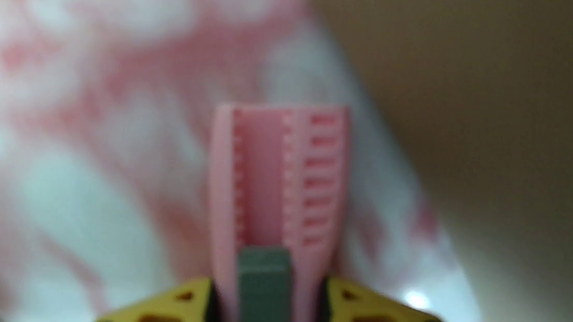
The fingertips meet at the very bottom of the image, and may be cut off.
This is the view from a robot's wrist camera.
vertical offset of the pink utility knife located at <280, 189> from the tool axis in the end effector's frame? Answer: It's 35 mm up in the gripper's frame.
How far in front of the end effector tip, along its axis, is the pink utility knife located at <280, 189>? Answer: 7 mm ahead.
